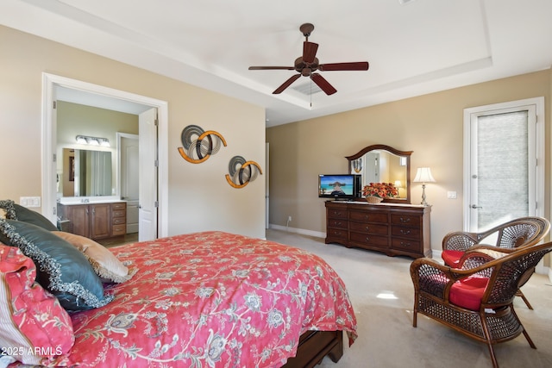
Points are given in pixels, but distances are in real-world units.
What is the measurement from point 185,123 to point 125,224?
2.99 meters

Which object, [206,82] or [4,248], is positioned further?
[206,82]

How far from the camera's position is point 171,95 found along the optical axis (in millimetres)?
3730

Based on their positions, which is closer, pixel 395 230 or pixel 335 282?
pixel 335 282

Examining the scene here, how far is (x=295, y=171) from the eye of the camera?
6.46m

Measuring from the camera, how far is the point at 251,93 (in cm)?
436

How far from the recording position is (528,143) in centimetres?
357

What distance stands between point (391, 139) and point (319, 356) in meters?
4.21

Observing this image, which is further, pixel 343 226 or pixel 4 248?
pixel 343 226

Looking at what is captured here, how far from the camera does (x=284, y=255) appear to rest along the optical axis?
1.74 m

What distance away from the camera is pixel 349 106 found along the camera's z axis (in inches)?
201

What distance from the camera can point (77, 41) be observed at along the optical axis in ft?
9.05

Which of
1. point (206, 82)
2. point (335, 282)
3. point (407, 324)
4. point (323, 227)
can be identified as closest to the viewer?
point (335, 282)

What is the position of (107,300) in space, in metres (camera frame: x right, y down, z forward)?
(-0.73, 0.50, 1.10)

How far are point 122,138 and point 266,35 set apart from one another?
4.45 meters

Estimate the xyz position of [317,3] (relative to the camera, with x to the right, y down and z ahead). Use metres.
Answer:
(0.39, -1.70, 2.38)

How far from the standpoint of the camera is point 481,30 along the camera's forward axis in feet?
9.09

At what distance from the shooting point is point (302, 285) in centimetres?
153

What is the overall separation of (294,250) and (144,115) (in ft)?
10.6

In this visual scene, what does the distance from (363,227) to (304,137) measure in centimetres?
266

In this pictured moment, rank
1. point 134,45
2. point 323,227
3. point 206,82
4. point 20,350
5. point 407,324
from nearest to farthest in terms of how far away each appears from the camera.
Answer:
1. point 20,350
2. point 407,324
3. point 134,45
4. point 206,82
5. point 323,227

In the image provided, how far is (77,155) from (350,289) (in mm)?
5632

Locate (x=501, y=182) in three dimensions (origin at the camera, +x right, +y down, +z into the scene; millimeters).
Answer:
(3360, -26, 3773)
